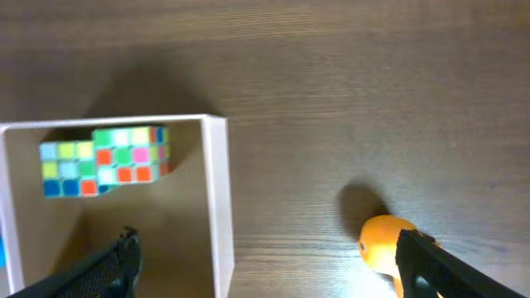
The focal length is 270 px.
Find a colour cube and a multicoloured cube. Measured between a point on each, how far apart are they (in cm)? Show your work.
Colour cube: pixel (67, 156), depth ≈ 27.0 cm
Multicoloured cube: pixel (131, 148), depth ≈ 26.8 cm
Difference across the image ≈ 6.7 cm
Depth difference = 27.0 − 26.8 = 0.2 cm
Straight-line distance = √(difference across the image² + depth difference²) = √(6.7² + 0.2²) = 6.7 cm
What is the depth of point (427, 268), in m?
0.077
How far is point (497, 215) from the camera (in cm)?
32.7
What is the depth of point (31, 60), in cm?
32.1
